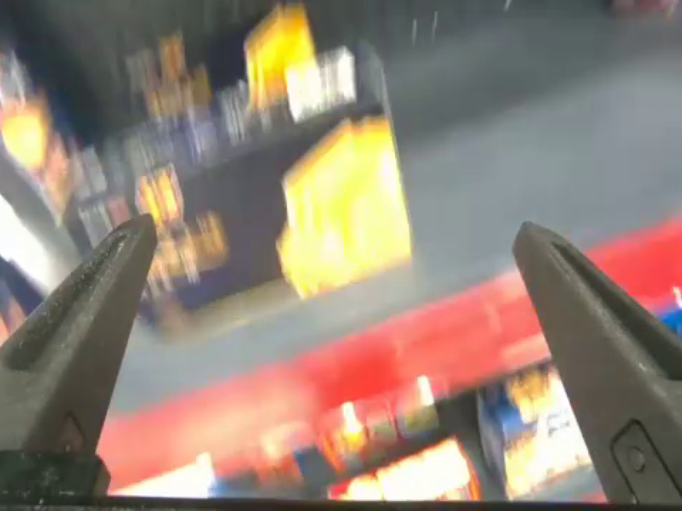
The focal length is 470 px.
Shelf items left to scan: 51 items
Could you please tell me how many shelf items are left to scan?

There are 51 items left to scan.

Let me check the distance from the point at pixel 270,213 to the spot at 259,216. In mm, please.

About 6 millimeters.

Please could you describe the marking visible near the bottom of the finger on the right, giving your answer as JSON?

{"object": "right gripper finger", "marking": "small round circle inside a rounded outline"}

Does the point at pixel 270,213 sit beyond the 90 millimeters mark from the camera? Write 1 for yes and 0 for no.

1

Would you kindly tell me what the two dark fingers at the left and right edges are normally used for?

They are normally used for grasping and holding objects.

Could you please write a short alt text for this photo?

A blurry, tilted view of colourful packages and a red strip, seen between two dark gripper fingers.

